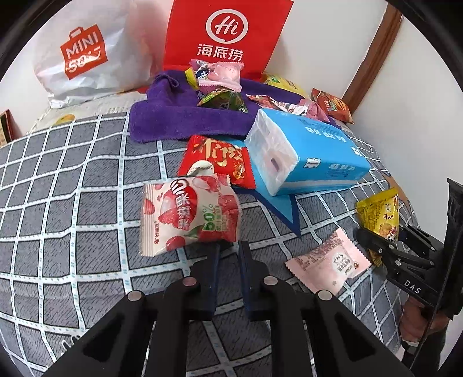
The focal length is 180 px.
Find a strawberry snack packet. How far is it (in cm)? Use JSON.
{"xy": [188, 215], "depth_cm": 10.4}
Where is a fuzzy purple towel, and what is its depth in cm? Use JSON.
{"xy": [174, 122], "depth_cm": 17.1}
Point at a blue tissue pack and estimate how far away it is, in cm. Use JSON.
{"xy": [307, 151], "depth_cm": 14.2}
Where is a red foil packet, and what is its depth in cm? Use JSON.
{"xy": [217, 159], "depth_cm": 15.3}
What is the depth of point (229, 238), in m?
0.11
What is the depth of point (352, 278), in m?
0.13
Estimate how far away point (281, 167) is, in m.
0.16
